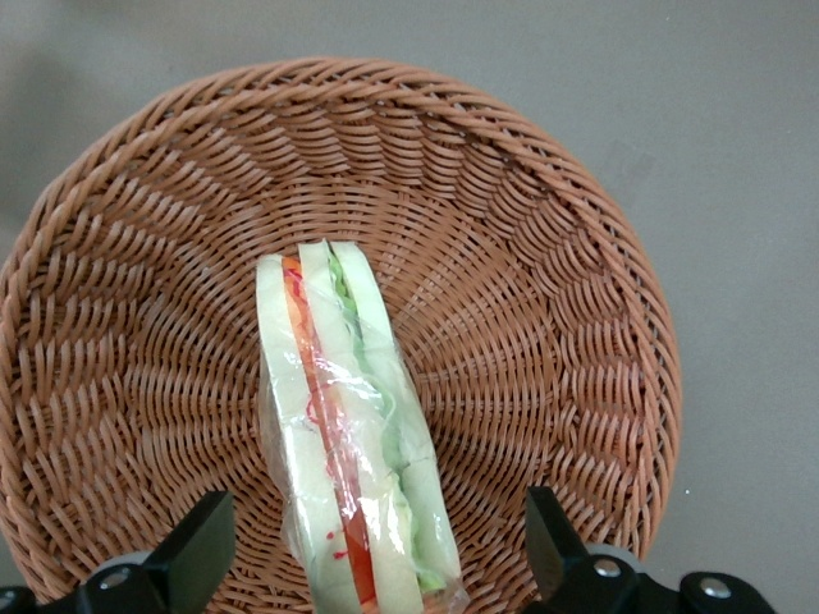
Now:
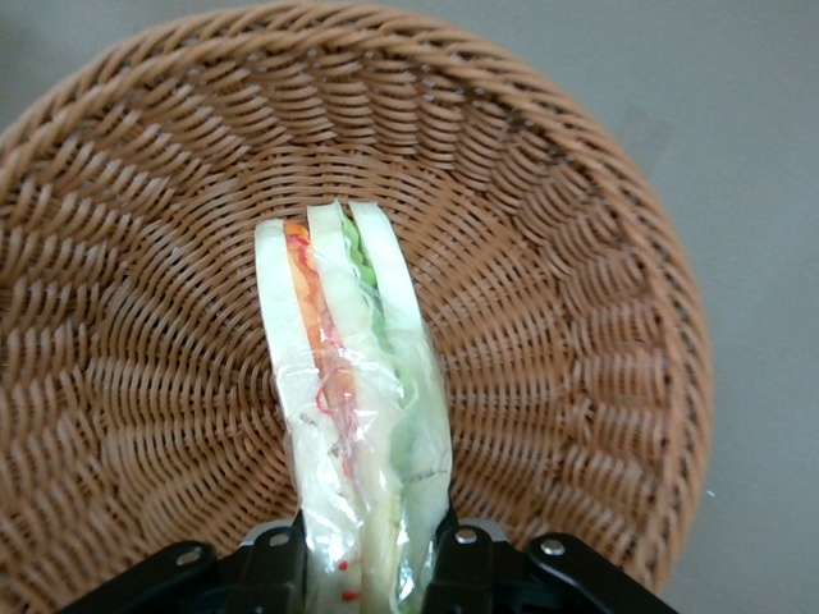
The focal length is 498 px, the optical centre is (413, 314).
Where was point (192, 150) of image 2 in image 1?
[222, 182]
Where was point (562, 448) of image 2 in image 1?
[551, 449]
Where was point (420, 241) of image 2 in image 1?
[424, 263]
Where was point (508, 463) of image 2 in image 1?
[502, 463]
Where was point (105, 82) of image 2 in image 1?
[152, 128]
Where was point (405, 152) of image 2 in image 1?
[411, 183]
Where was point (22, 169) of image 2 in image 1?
[79, 203]
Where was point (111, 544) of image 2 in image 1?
[147, 531]
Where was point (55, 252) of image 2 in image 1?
[102, 273]
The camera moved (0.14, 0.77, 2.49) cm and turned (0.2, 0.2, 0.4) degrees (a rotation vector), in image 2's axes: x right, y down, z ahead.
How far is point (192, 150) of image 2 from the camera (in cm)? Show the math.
Match in image 1: (222, 182)
Lens distortion: small
With the camera's turn undone = (222, 182) rotated by (-0.2, -0.2, -0.4) degrees = (219, 185)
Disparity in y = 185 - 150 = 35 px
Pixels from centre = 185 - 314 = -129 px
Depth = (focal length * move down - pixels from centre * move ahead) / disparity = (498 * 0.77 - (-129) * 2.49) / 35 = (383.46 - (-321.21)) / 35 = 704.67 / 35 = 20.1 cm
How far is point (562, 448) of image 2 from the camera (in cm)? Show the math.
Match in image 1: (551, 449)
Lens distortion: small
With the camera's turn undone = (551, 449) rotated by (-0.2, -0.2, -0.4) degrees = (550, 450)
Disparity in x = 550 - 562 = -12 px
Pixels from centre = 550 - 413 = 137 px
Depth = (focal length * move right - pixels from centre * move ahead) / disparity = (498 * 0.14 - 137 * 2.49) / (-12) = (69.72 - 341.13) / (-12) = -271.41 / (-12) = 22.6 cm
